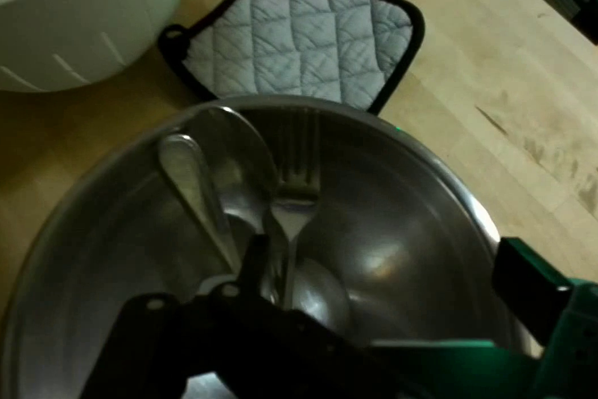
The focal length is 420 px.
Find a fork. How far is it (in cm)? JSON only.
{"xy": [292, 207], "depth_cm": 22.1}
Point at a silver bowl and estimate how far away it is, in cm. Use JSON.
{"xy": [401, 237], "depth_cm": 22.6}
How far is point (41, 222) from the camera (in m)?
0.30
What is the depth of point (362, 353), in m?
0.09
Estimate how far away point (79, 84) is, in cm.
27.4
